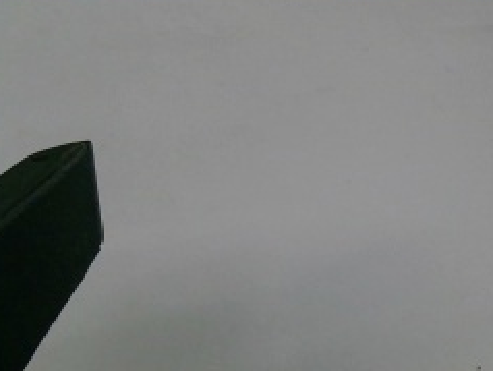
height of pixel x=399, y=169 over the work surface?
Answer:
0.0 centimeters
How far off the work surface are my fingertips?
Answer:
9.9 centimeters
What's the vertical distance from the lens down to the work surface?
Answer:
18.4 centimeters
